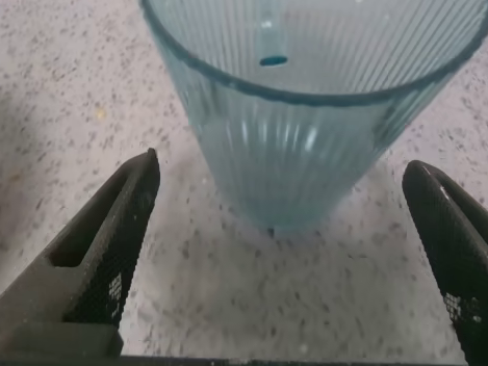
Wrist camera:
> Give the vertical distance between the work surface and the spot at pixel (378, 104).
Its height is 106 millimeters.
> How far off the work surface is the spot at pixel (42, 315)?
It's 88 millimeters up.
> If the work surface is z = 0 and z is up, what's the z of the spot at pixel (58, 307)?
It's 87 millimeters up.
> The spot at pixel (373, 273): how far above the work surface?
Its height is 0 millimeters.
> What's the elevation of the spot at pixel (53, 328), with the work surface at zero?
It's 90 millimeters up.
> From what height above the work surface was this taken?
It's 158 millimeters up.
